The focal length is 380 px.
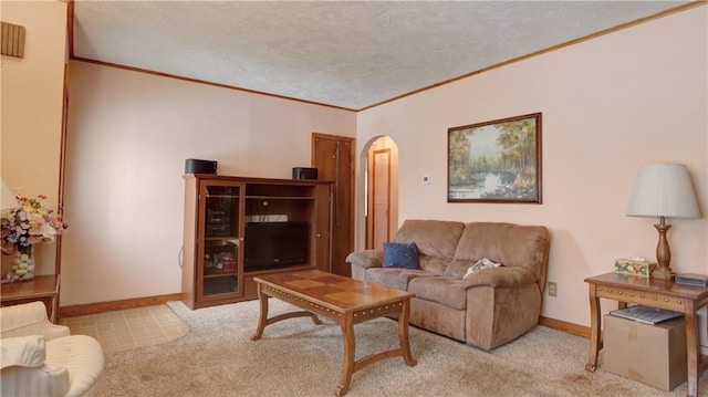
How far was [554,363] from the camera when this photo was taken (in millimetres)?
2641

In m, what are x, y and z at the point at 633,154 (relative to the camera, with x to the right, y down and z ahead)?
(2.15, -0.34, 2.92)

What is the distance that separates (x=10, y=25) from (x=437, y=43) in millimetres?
3030

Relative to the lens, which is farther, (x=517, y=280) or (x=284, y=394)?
(x=517, y=280)

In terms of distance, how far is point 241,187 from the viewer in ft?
13.8

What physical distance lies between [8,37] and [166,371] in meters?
2.32

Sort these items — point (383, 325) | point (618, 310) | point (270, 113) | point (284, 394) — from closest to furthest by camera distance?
point (284, 394), point (618, 310), point (383, 325), point (270, 113)

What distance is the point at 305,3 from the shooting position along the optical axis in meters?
2.66

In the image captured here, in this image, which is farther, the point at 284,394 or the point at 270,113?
the point at 270,113

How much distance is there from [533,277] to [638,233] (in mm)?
814

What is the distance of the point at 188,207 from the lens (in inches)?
163

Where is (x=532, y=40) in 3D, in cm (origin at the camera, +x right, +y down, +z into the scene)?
(152, -135, 323)

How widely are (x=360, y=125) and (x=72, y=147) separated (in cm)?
356

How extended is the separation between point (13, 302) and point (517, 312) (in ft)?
10.8

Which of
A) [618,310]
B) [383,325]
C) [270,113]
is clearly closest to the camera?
[618,310]

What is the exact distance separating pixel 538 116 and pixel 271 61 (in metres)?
2.61

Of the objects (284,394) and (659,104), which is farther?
(659,104)

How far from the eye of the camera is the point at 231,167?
462 centimetres

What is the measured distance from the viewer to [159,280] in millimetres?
4156

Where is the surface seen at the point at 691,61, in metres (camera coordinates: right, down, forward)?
(2.38, -0.96, 2.66)

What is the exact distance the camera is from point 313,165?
17.5 ft

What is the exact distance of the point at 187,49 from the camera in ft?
11.5

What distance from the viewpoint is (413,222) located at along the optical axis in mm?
4457
